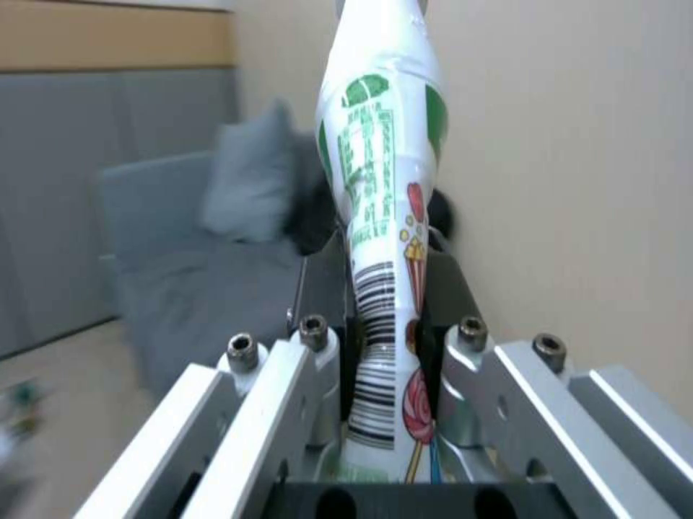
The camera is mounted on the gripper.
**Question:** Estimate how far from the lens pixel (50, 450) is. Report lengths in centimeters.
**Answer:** Pixel (50, 450) sits about 98 cm away.

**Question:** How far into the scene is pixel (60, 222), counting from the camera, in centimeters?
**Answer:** I'd say 149 cm.

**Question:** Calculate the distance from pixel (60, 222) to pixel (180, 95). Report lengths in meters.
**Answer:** They're about 0.66 m apart.

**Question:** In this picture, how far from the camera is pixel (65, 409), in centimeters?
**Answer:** Estimated at 115 cm.

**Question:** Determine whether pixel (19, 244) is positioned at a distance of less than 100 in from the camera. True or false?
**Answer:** True.

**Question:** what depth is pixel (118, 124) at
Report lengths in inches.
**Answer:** Depth: 61 in.

